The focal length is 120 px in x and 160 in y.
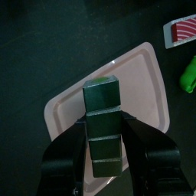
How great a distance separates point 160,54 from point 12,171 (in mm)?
309

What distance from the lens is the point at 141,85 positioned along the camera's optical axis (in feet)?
0.78

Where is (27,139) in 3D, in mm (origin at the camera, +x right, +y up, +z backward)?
(-109, -48, -185)

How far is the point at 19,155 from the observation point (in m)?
0.18

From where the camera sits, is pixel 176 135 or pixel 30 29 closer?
pixel 30 29

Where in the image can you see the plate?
(141,84)

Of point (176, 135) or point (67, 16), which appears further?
point (176, 135)

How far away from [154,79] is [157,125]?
0.07 meters

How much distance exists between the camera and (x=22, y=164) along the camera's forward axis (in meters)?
0.18

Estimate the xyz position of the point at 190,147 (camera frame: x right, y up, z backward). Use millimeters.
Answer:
(225, -89, -291)

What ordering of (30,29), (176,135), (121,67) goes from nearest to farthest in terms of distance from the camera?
1. (30,29)
2. (121,67)
3. (176,135)

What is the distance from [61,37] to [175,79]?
245 mm

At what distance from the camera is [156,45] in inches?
9.58

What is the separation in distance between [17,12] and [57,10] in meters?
0.06

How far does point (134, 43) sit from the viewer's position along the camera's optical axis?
0.23 metres

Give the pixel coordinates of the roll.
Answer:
(102,115)

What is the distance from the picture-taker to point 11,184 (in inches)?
7.21

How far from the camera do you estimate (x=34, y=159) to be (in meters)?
0.19

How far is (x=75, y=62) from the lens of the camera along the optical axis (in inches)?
7.83
